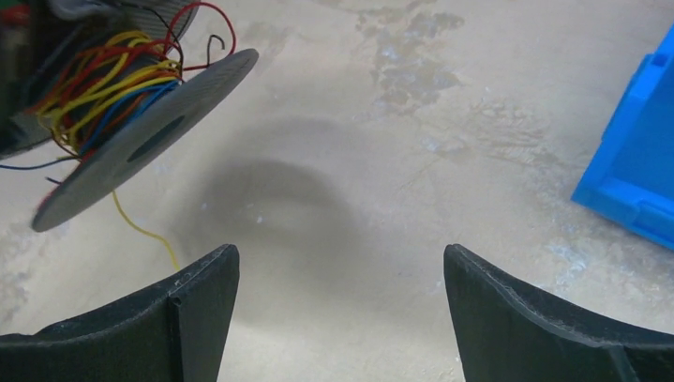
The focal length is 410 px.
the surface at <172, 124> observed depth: 0.25 metres
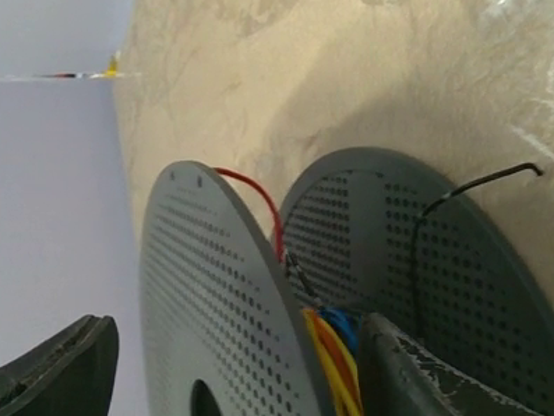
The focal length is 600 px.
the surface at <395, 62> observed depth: 0.19 metres
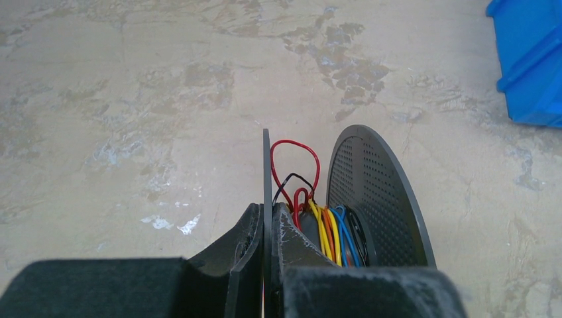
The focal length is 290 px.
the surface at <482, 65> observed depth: 0.41 metres
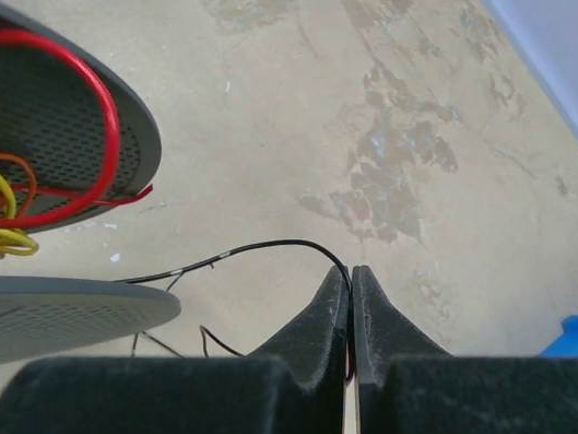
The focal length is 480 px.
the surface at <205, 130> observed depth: 0.38 metres
